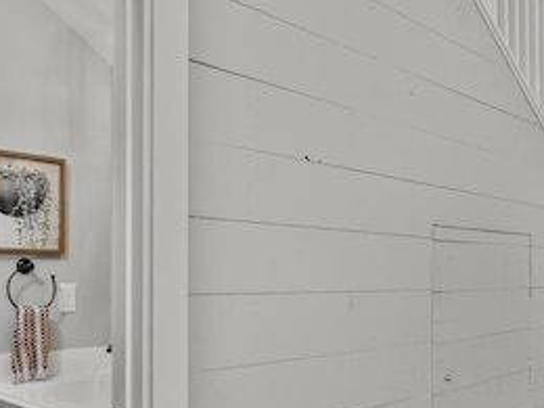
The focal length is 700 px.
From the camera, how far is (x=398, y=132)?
6.87 ft

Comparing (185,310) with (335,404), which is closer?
(185,310)

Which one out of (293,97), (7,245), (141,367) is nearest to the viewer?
(141,367)

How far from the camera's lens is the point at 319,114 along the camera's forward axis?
1.84 meters

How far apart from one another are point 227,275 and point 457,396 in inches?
43.1

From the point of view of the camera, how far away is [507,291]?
256 cm

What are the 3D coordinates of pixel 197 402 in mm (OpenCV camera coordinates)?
(-161, 433, 1483)

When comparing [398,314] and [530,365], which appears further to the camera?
[530,365]

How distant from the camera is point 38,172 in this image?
2.75m

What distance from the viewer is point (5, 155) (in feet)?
8.68

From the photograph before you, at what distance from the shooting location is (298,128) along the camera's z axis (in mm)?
1773

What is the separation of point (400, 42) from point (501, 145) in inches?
27.6

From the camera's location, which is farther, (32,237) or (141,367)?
(32,237)

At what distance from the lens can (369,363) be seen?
75.4 inches

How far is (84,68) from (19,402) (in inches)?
54.7

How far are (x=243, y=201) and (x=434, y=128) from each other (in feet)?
2.90

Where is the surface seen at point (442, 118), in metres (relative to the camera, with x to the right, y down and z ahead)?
(0.56, -0.27, 2.29)

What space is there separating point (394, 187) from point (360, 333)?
0.45 m

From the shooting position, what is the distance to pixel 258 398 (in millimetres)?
1609

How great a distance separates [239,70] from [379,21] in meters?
0.61

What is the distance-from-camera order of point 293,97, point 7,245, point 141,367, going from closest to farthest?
point 141,367 < point 293,97 < point 7,245

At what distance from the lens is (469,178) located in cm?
239

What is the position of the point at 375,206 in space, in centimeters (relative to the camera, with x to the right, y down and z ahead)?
(30, 1, 198)
